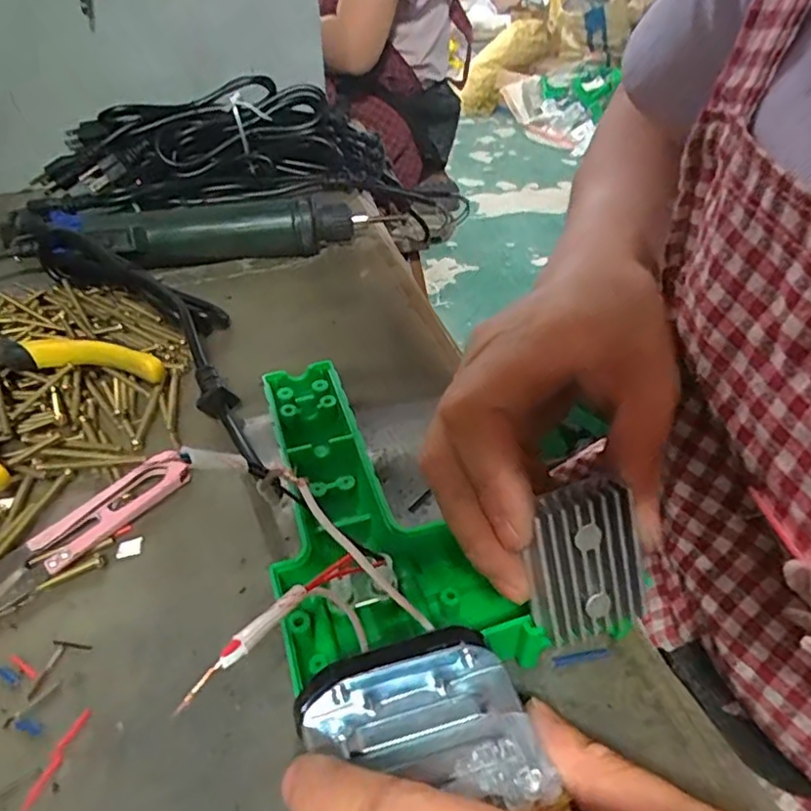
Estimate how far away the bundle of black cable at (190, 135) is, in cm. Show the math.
Endpoints: (34, 179), (379, 144)
Physical span ≈ 31.9 cm
Span in pixels = √((379 − 34)² + (179 − 144)²) = 347 px
Focal length ≈ 610 px
Depth = focal length × physical span / span in pixels = 610 × 31.9 / 347 = 56.1 cm
